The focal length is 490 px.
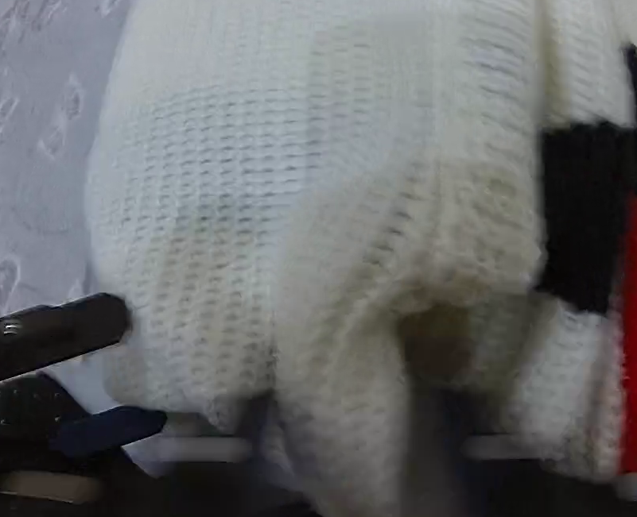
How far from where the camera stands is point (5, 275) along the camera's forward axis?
369mm

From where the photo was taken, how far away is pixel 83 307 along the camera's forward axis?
14.2cm

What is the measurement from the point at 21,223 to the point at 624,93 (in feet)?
1.38

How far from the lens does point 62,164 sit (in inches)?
13.39

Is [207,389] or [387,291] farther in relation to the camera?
[207,389]

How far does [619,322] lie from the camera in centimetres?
10.9

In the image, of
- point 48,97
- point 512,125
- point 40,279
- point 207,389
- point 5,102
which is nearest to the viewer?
point 512,125

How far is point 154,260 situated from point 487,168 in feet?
0.32

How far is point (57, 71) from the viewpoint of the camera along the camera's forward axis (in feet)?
1.27

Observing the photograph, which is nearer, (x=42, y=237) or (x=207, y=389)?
(x=207, y=389)

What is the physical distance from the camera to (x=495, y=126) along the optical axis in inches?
4.10

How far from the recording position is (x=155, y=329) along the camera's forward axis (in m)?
0.14

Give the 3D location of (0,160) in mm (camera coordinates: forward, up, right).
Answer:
(425, 96, -330)

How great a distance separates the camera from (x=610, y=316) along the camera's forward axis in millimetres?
108

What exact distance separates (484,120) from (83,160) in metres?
0.30

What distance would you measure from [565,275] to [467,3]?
0.07 metres

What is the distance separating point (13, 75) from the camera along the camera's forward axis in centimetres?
46.2

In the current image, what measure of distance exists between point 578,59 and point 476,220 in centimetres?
5.7

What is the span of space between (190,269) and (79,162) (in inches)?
9.46

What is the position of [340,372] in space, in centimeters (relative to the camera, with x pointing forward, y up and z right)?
(11.8, -2.8, 0.5)

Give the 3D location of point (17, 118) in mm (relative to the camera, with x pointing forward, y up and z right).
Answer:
(419, 136, -308)

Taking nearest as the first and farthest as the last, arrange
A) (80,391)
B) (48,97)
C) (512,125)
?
1. (512,125)
2. (80,391)
3. (48,97)
